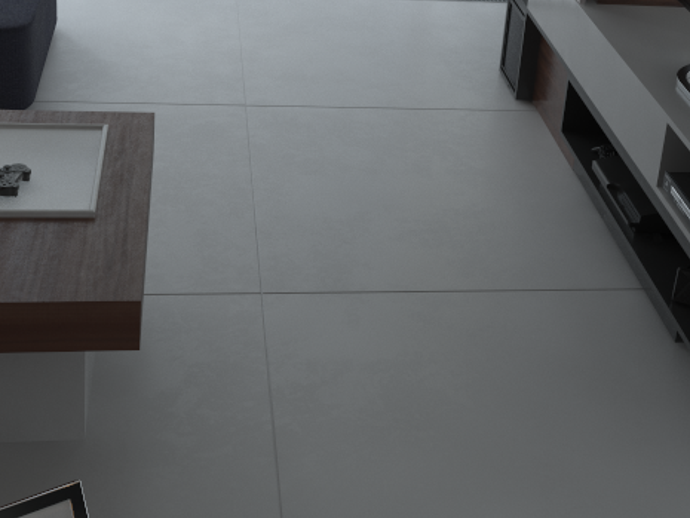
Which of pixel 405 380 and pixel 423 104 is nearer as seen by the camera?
pixel 405 380

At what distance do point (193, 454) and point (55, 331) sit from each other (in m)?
0.37

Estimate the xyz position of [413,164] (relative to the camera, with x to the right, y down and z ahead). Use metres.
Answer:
(0.19, -0.26, 3.67)

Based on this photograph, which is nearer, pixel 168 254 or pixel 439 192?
pixel 168 254

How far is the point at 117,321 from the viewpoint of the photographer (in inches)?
93.0

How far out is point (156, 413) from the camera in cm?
265

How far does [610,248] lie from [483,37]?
4.94 ft

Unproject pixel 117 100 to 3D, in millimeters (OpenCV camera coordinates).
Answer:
(-668, -469, 3920)

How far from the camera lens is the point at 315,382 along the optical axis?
276cm

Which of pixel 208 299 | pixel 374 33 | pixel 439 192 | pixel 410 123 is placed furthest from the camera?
pixel 374 33

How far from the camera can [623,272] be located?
322 centimetres

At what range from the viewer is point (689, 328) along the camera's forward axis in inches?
109

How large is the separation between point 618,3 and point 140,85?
1.48 m

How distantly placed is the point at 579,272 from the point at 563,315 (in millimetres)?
211

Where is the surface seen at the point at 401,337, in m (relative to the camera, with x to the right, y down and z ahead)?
(0.12, 0.17, 2.92)

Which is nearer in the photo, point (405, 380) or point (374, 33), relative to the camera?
point (405, 380)

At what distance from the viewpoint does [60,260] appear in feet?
8.03

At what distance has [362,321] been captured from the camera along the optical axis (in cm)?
297

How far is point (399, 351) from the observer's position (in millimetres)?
2874

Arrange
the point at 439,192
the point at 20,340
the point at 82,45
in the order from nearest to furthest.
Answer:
the point at 20,340 → the point at 439,192 → the point at 82,45

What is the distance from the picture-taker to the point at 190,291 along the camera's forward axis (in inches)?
119

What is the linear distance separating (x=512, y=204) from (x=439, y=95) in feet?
2.40

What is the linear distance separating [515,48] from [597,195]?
3.16 ft
